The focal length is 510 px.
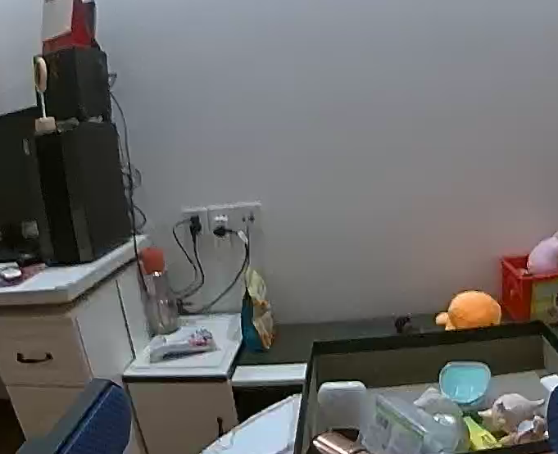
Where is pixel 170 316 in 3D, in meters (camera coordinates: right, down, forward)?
(-0.333, 0.269, 1.493)

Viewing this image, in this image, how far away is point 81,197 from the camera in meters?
1.257

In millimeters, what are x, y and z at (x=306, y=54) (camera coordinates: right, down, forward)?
(71, -502, 1412)

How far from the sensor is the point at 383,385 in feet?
1.785

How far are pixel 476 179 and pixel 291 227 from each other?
0.574 metres

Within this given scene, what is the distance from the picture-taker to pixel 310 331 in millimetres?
1493

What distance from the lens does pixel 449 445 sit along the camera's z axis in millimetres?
353

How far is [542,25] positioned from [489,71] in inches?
9.42

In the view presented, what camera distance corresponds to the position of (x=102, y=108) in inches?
54.25

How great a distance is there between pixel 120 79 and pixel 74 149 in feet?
1.209

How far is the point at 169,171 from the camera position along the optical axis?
1529 mm

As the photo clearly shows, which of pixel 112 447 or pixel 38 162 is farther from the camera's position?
pixel 38 162

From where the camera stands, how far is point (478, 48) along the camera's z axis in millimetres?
1344

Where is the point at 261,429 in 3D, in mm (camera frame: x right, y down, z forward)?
(-21, 207, 490)

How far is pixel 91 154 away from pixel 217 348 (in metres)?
0.626

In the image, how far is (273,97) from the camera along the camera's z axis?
4.748ft

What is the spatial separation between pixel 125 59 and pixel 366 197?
0.864 meters

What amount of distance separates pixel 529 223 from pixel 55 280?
1345mm

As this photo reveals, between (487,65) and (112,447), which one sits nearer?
(112,447)

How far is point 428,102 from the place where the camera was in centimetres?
139.4

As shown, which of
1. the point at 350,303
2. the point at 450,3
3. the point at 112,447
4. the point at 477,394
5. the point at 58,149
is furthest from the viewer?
the point at 350,303

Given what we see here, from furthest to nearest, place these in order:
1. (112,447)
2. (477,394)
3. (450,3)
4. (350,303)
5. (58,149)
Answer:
(350,303) → (450,3) → (58,149) → (477,394) → (112,447)

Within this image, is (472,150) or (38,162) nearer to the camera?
(38,162)
